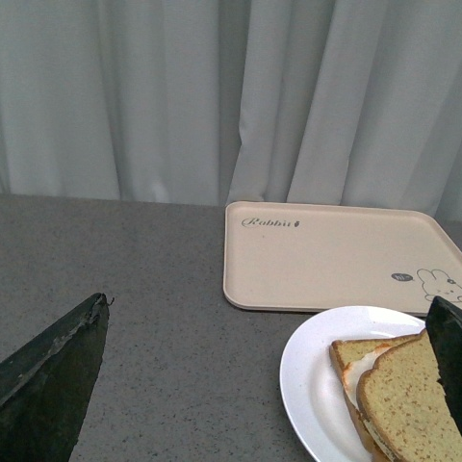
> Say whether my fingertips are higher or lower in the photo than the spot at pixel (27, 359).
higher
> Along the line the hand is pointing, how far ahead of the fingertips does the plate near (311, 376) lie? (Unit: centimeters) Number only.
18.7
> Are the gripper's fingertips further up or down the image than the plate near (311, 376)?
up
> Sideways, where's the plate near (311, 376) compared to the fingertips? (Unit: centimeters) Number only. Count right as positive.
+7.4
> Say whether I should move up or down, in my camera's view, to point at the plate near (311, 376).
down
